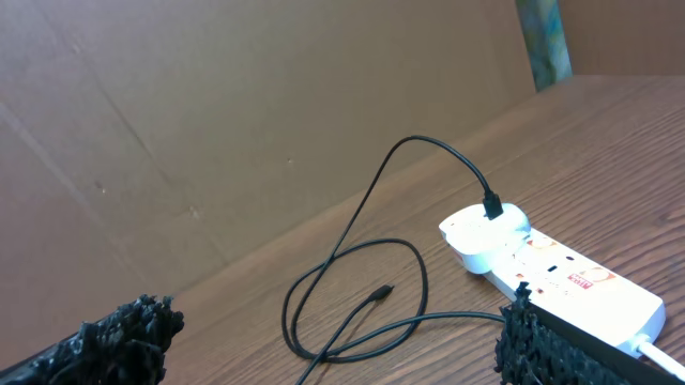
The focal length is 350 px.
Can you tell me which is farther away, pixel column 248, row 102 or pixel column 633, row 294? Pixel column 248, row 102
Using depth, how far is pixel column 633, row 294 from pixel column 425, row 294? Around 165 mm
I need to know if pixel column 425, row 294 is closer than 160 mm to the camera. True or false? False
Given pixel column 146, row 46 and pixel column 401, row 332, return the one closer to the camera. Pixel column 401, row 332
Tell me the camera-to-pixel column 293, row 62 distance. Around 562 mm
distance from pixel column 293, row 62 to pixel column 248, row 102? Around 97 mm
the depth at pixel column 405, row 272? Around 395 mm
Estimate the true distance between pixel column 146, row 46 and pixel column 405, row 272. Around 497 mm
